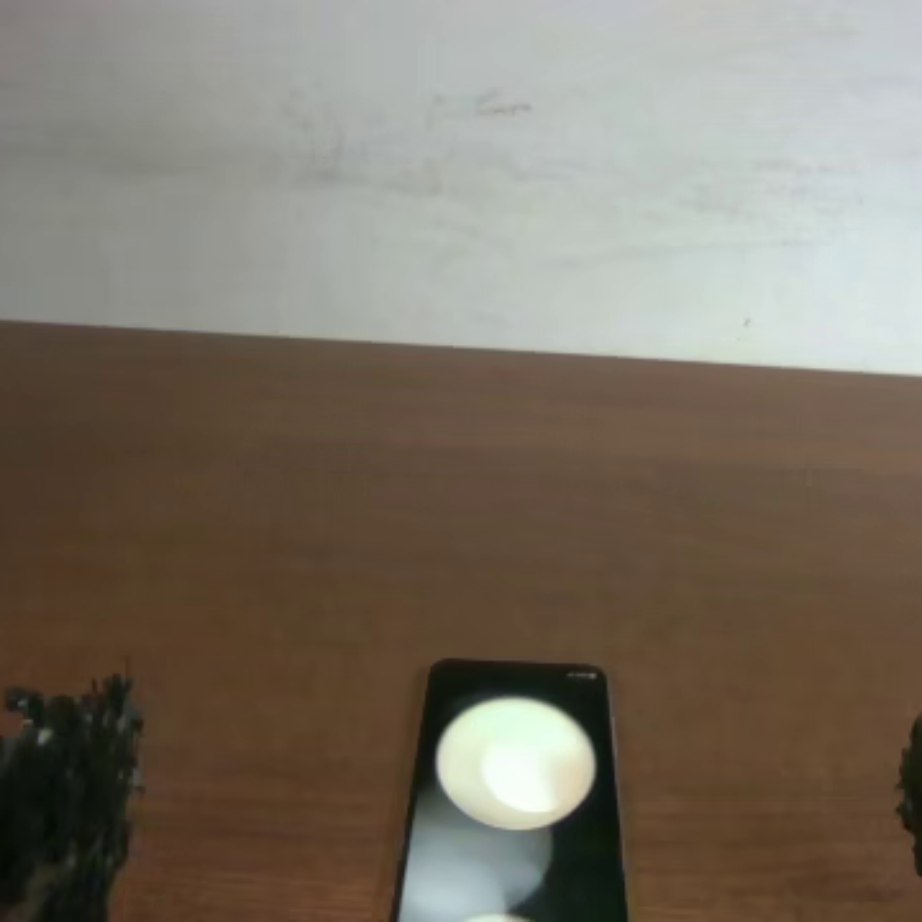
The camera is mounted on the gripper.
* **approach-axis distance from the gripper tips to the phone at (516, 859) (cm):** 11.5
